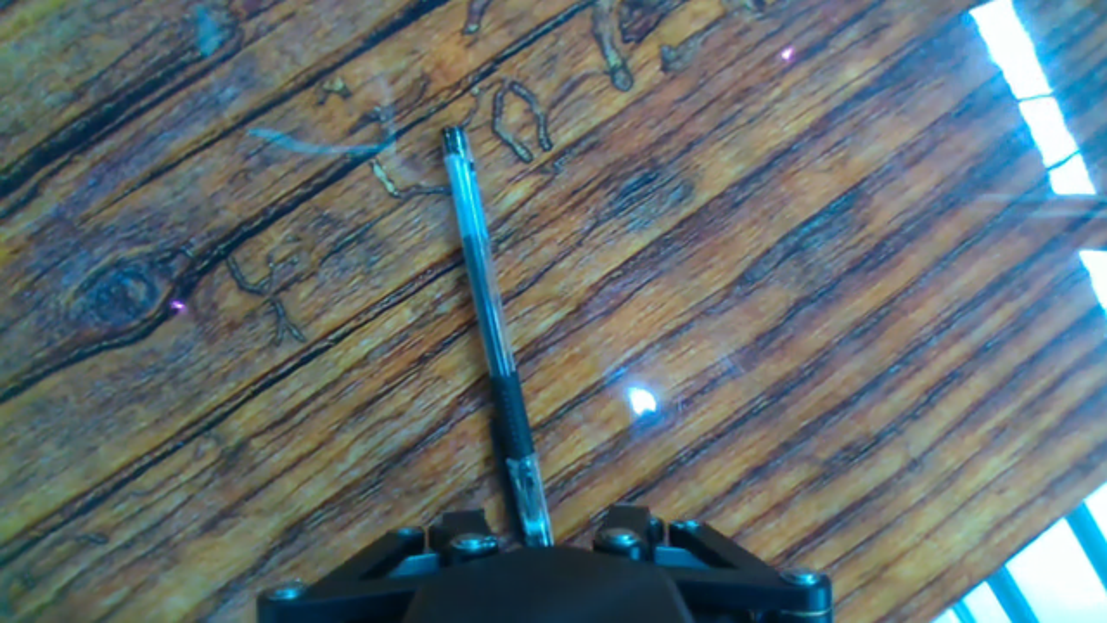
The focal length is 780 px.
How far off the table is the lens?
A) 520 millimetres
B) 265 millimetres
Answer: B) 265 millimetres
